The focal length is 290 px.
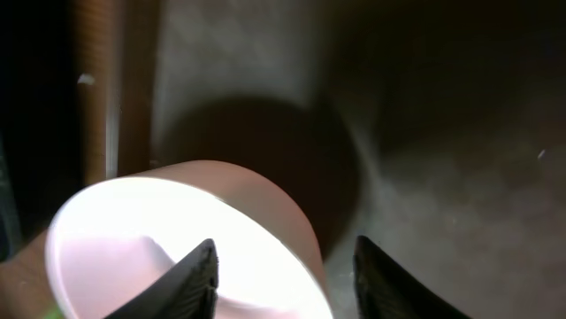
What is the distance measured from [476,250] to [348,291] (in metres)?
0.061

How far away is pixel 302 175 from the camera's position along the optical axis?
13.0 cm

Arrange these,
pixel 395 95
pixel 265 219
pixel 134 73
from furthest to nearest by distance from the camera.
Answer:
pixel 134 73 → pixel 395 95 → pixel 265 219

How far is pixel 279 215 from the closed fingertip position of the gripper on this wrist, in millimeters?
16

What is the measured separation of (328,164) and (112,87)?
109 millimetres

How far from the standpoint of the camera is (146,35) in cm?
12.5

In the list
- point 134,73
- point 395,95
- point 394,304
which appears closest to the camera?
point 394,304

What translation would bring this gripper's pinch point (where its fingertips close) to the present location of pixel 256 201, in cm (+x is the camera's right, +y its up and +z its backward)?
(-0.8, 2.0, 0.0)

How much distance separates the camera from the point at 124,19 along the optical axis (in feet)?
0.409

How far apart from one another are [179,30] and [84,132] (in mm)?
79

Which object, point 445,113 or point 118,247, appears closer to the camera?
point 445,113

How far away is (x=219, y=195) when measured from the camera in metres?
0.086

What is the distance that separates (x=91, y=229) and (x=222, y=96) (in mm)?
81

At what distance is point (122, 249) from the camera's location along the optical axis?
14.2 centimetres

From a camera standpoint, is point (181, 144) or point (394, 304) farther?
point (181, 144)

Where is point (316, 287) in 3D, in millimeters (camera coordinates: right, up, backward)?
(11, -39, -85)

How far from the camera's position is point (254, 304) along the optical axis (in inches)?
6.24

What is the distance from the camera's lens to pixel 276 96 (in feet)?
0.394

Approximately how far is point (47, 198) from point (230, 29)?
12.3 centimetres

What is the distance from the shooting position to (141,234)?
0.150m

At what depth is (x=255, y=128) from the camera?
12.8 cm

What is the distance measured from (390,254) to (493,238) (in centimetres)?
4.2

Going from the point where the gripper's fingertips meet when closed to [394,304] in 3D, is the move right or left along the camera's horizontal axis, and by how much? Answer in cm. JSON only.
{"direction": "right", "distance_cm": 2.5}

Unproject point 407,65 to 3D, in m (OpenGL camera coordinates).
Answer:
(0.047, 0.034, -0.105)

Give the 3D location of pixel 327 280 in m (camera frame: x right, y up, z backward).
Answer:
(0.024, -0.063, -0.147)

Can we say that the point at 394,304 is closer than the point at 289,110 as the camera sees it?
Yes

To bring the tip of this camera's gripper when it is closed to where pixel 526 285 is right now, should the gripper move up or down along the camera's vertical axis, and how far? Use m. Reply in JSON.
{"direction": "down", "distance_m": 0.020}
